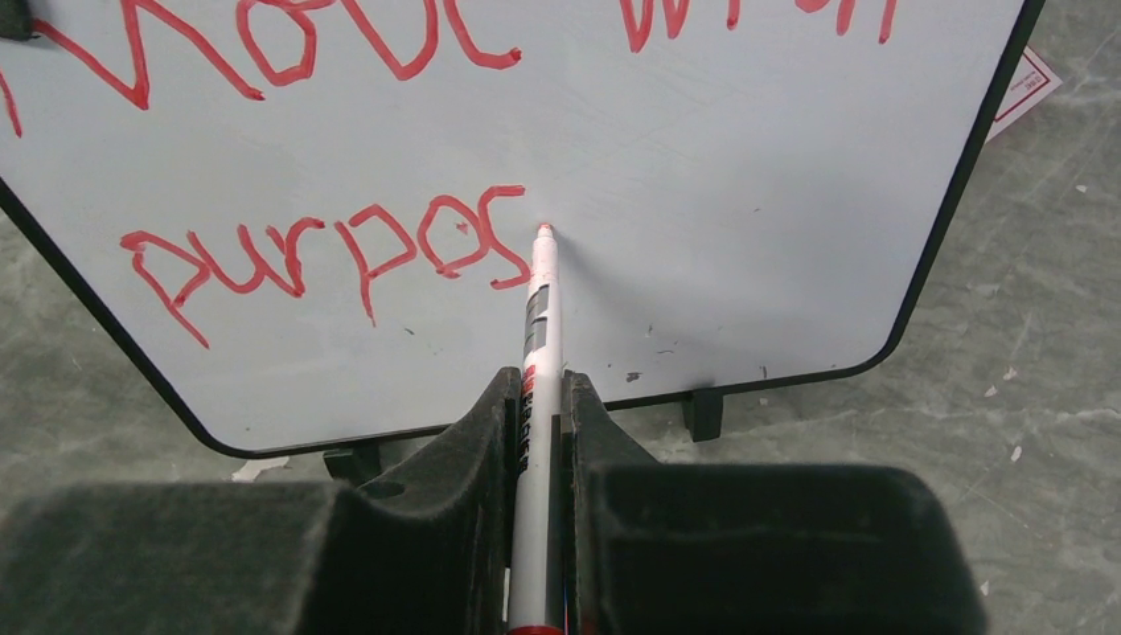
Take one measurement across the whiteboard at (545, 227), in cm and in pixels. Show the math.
Actual size ≈ 30.3 cm
Opposite edges: (23, 227), (944, 227)
Apparent size = 944 − 23 = 921 px
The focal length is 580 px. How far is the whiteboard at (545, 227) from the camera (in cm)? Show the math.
Depth = focal length × actual size ÷ apparent size = 580 × 30.3 ÷ 921 = 19.1 cm
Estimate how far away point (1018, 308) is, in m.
0.296
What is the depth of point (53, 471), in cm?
26.6
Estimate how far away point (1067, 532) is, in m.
0.275
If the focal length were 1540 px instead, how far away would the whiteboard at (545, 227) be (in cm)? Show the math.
Depth = focal length × actual size ÷ apparent size = 1540 × 30.3 ÷ 921 = 50.7 cm
